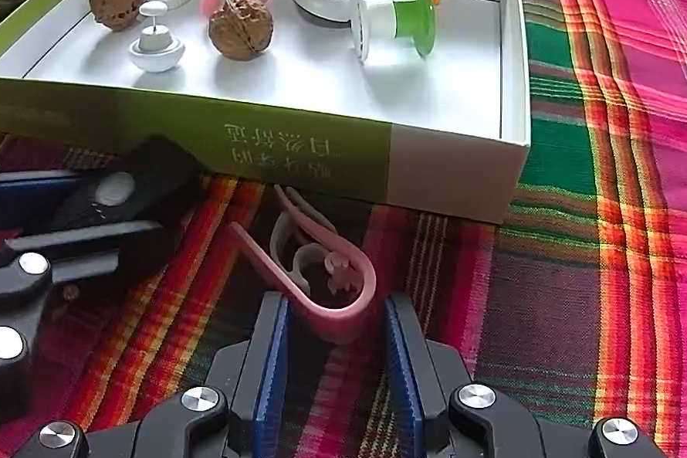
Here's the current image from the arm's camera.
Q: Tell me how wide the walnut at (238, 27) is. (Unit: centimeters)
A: Something like 2.7 cm.
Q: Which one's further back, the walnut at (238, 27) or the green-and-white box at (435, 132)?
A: The walnut is further away.
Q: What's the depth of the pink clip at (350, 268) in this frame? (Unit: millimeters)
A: That's 128 mm.
